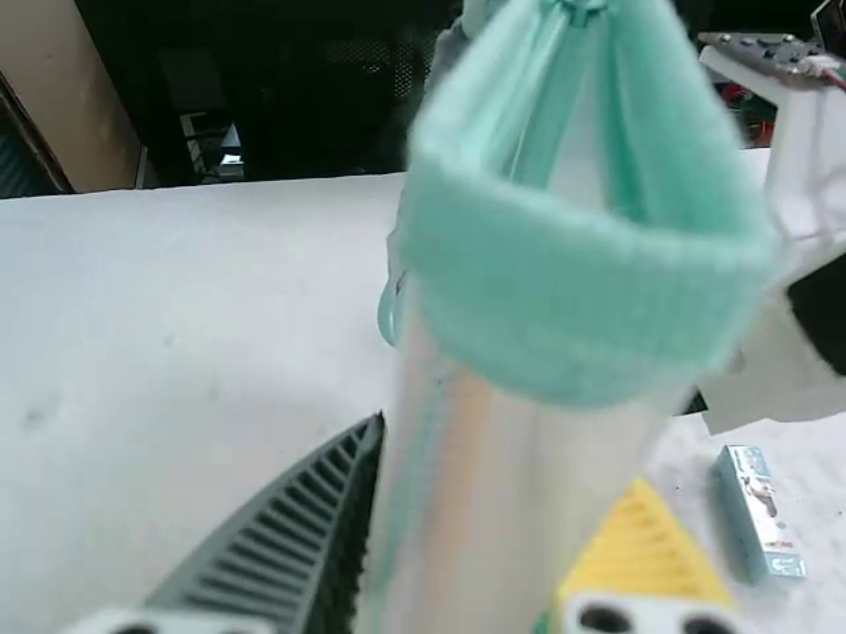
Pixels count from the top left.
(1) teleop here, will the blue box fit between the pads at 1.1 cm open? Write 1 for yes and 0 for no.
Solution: 0
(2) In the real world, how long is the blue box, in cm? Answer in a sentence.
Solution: I make the blue box about 5.7 cm.
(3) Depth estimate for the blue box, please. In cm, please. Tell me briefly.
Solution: 24.2 cm from the camera.
